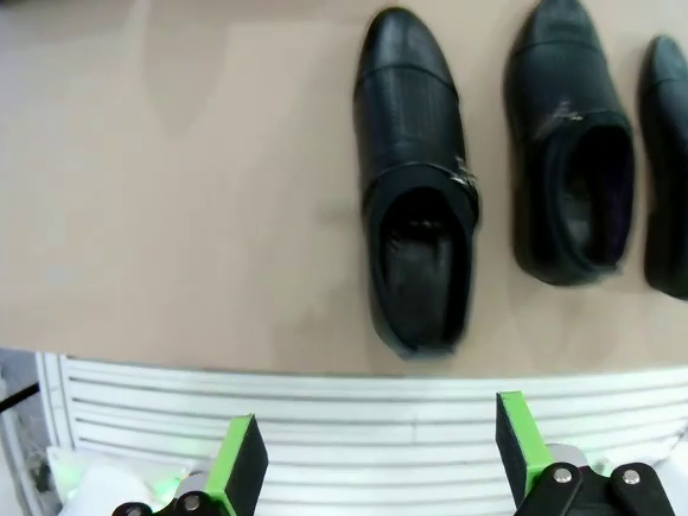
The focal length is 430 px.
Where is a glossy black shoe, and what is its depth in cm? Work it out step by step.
Position in the image: (420, 208)
Edge pixels: (362, 186), (470, 176)
Apparent size = √((470 - 362)² + (186 - 176)²) = 108 px
Physical size ≈ 7.1 cm
Depth = focal length × physical size / apparent size = 430 × 7.1 / 108 = 28.3 cm
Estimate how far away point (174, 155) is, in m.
0.32
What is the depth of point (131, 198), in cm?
32.3
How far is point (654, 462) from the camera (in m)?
0.54
